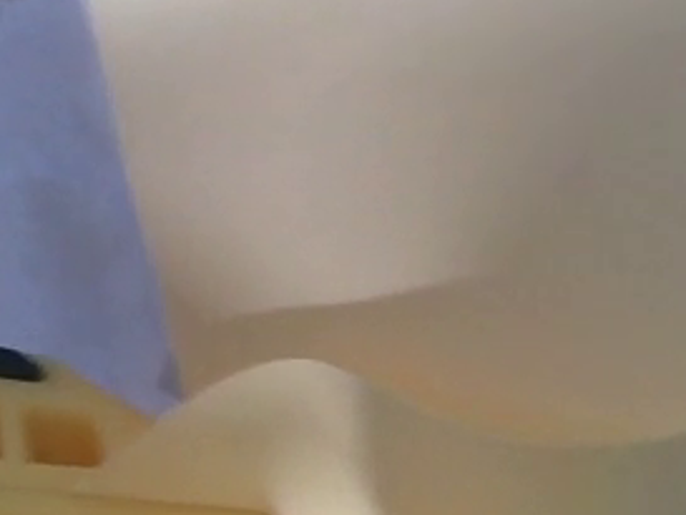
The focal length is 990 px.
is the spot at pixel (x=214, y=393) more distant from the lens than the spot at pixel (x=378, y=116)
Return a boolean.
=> True
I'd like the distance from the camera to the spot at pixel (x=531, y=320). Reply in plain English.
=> The distance from the camera to the spot at pixel (x=531, y=320) comes out to 9.7 cm.
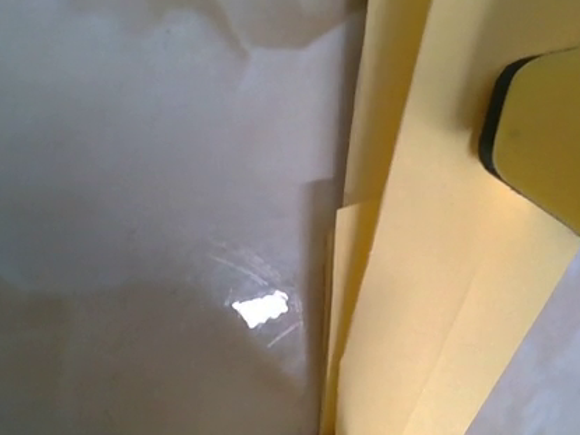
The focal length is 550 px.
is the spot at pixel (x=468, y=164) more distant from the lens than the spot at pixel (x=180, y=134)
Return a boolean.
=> True
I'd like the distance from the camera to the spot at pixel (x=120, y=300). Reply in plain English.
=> The distance from the camera to the spot at pixel (x=120, y=300) comes out to 6.3 cm.
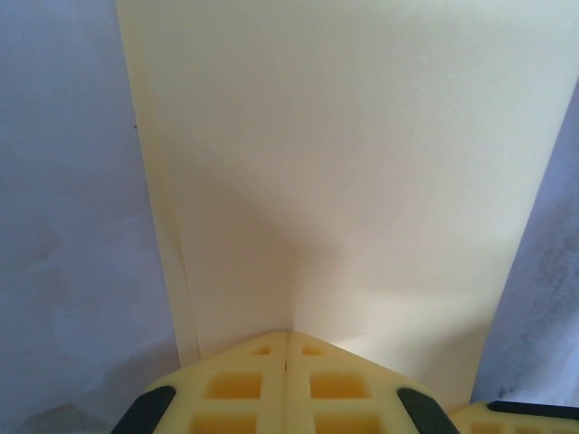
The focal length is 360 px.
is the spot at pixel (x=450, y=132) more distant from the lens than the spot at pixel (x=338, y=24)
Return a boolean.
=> True
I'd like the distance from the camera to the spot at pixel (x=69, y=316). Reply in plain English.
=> The distance from the camera to the spot at pixel (x=69, y=316) comes out to 6.8 cm.
